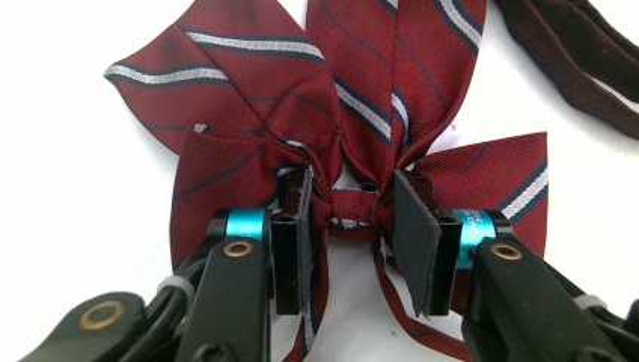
### Looking at this photo, what's the depth of point column 416, row 65 in cm?
About 10 cm from the camera.

### Depth reading at point column 211, row 346 in cm?
Point column 211, row 346 sits about 5 cm away.

### How far off is point column 35, row 101 from whoever took this picture in cm?
About 11 cm.

